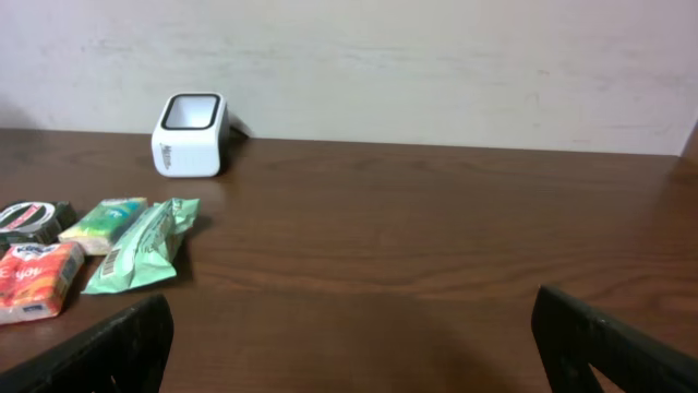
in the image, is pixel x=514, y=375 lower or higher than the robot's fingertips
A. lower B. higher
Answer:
A. lower
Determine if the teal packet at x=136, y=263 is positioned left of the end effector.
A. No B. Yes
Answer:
B. Yes
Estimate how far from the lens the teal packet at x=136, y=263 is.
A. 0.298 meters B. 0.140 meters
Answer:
A. 0.298 meters
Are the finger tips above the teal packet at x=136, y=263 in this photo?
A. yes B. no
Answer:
B. no
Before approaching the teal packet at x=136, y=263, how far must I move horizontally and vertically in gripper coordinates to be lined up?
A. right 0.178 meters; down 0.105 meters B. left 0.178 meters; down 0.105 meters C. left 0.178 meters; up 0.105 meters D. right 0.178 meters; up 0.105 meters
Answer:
B. left 0.178 meters; down 0.105 meters
